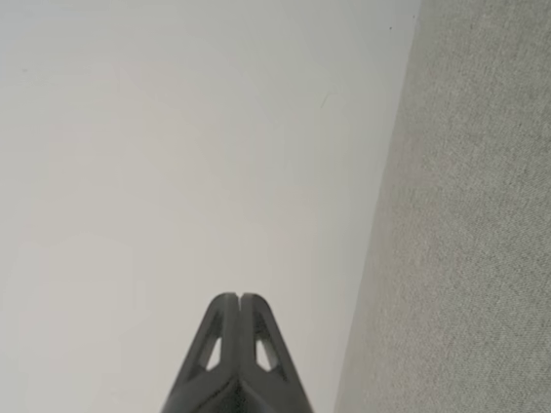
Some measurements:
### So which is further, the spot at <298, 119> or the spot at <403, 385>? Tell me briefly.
It would be the spot at <298, 119>.

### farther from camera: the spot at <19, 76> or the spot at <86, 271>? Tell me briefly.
I think the spot at <86, 271>.

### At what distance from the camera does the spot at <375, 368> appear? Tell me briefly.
Close to 36 cm.

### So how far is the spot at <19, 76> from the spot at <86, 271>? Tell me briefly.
Roughly 26 cm.

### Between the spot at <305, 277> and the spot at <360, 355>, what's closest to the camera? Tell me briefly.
The spot at <360, 355>, I think.

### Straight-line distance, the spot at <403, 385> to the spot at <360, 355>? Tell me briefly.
10 cm or so.

